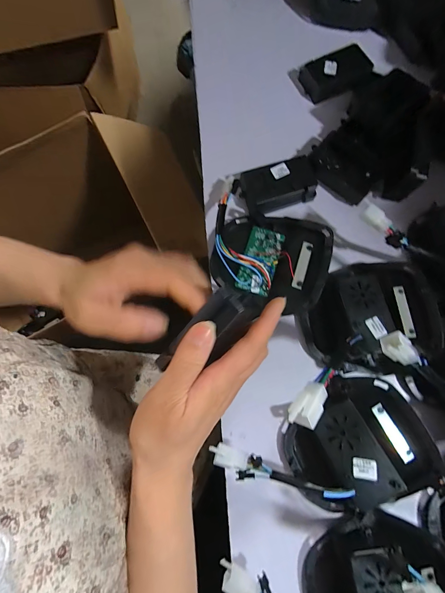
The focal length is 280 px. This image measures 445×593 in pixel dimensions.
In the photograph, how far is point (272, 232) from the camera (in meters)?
0.349

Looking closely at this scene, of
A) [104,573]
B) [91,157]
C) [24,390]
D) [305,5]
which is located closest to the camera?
[104,573]

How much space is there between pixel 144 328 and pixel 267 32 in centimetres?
49.3

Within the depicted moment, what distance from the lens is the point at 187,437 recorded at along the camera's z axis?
20.3cm

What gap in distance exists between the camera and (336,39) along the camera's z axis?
0.422 meters

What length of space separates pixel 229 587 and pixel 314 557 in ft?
0.292

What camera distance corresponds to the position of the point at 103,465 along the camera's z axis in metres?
0.233

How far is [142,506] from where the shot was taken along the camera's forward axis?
0.657 ft

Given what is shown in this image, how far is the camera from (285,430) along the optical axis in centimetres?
30.7

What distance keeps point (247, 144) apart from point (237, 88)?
82mm

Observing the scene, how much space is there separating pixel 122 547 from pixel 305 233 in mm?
337

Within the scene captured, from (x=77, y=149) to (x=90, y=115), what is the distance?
111 millimetres

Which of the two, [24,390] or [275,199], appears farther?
[275,199]

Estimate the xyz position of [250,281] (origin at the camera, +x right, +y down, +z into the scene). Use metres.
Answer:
(0.033, -0.017, 0.332)

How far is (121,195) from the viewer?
34.43 inches

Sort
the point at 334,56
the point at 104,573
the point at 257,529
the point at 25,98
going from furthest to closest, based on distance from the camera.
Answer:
the point at 25,98 > the point at 334,56 > the point at 257,529 > the point at 104,573

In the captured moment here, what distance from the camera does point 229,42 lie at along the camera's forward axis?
17.06 inches

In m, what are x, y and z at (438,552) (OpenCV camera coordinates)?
(0.190, 0.225, 0.248)

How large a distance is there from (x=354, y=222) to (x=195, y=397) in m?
0.308

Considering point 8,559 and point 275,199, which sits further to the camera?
point 275,199

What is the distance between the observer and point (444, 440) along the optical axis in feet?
1.002

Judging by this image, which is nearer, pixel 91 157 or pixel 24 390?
pixel 24 390

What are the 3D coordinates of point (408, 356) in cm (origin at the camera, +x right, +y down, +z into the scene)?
(14.8, 4.7, 22.4)
